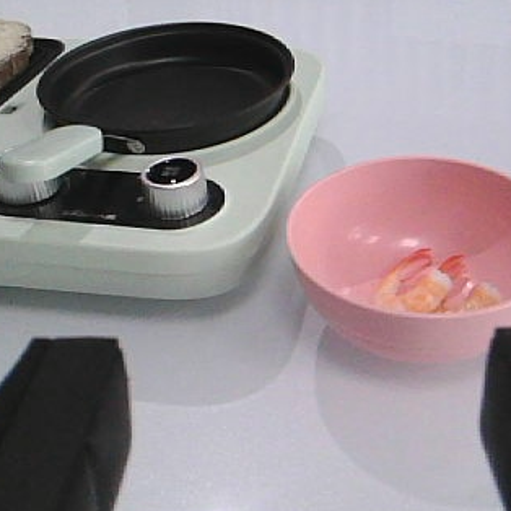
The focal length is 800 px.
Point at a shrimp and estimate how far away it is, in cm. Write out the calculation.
Pixel: (415, 285)
Edges: (384, 277), (454, 283)
Size in the image = sqrt((454 - 384)^2 + (283 - 277)^2) = 70 px
Physical size ≈ 3.9 cm
Distance from the camera = focal length * physical size / size in the image = 800 * 3.9 / 70 = 44.6 cm
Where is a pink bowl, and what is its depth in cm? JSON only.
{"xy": [383, 209], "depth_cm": 44.1}
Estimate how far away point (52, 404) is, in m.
0.092
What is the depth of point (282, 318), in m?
0.426
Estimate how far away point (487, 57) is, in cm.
70.4
